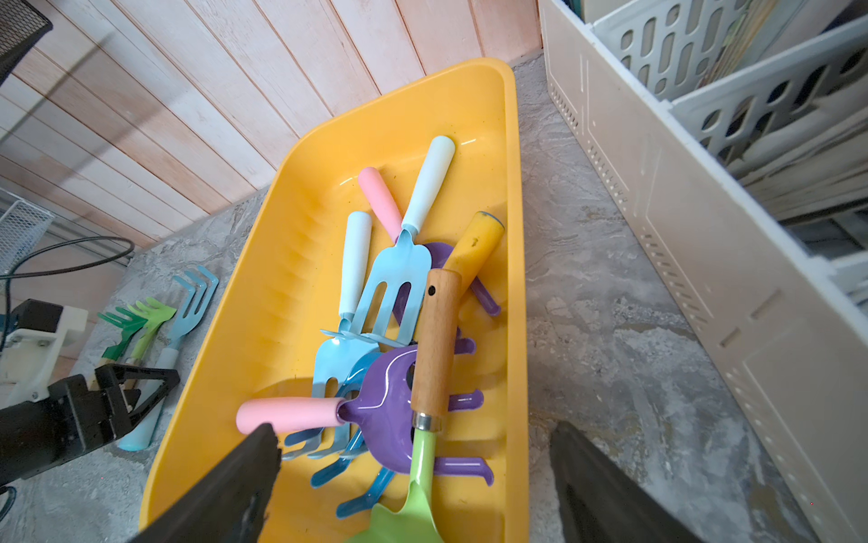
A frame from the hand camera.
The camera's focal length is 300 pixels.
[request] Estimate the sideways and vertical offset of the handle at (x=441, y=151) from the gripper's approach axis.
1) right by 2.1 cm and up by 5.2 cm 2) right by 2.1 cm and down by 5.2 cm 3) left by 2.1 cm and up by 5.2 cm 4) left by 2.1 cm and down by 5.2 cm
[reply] 1) right by 2.1 cm and up by 5.2 cm
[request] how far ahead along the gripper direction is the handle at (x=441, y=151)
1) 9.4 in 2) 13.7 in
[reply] 1) 9.4 in
